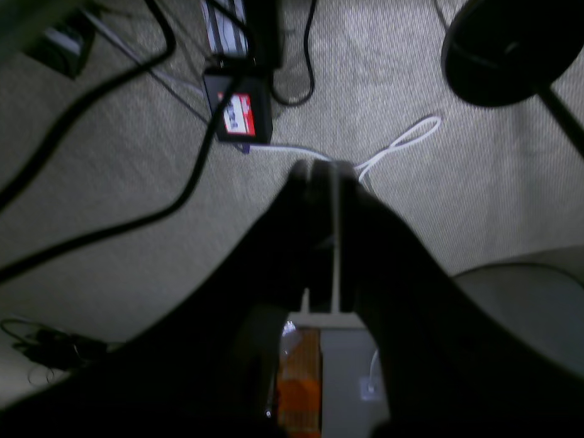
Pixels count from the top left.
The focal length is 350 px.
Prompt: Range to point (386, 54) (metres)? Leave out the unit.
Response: 0.439

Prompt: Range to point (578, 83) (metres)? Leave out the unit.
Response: 0.437

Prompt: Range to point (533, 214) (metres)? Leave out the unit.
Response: 0.652

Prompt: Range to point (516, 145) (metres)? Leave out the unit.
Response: 0.526

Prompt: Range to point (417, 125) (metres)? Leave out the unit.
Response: 0.516

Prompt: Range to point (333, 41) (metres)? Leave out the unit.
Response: 0.432

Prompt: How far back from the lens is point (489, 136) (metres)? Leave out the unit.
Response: 0.519

